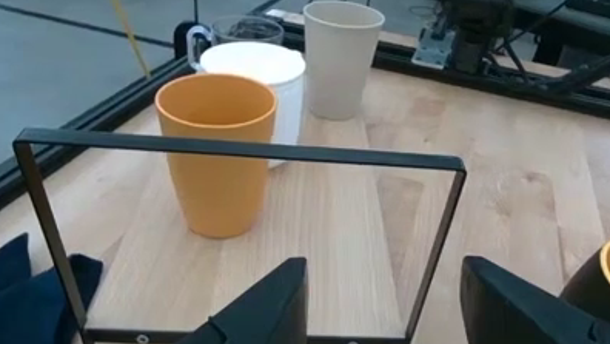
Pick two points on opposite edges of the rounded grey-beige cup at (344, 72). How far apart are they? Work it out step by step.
True span: about 12.5 cm
Endpoints: (344, 2), (344, 119)
Span in pixels = 119 - 2 = 117 px
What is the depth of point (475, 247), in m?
0.472
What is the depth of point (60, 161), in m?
0.495
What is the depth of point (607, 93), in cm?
77.5
